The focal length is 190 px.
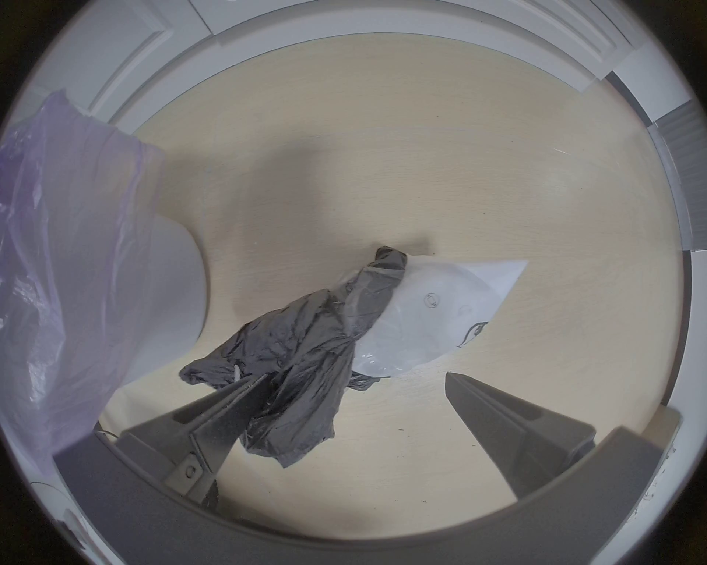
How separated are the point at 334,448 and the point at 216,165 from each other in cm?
37.5

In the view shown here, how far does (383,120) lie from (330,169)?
0.283 ft

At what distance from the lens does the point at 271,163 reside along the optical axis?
0.18m

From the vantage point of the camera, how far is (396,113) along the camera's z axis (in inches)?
6.76

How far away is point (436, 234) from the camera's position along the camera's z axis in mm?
170

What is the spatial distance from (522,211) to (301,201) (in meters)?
0.24

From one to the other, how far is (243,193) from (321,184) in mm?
92

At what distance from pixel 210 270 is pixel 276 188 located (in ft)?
0.39

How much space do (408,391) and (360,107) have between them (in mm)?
316

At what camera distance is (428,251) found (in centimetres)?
17.0

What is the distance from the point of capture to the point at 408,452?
171mm

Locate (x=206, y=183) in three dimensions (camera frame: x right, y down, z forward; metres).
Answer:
(-0.188, -0.128, 0.190)

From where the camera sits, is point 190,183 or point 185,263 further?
point 190,183

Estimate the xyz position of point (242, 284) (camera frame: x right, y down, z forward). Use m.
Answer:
(-0.116, 0.002, 0.184)

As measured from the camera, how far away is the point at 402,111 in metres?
0.17

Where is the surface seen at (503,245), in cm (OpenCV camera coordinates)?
(15.6, -3.9, 16.5)

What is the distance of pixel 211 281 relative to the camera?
0.615 ft

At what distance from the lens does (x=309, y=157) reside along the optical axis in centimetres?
17.9

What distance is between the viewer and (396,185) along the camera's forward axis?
17.2 cm
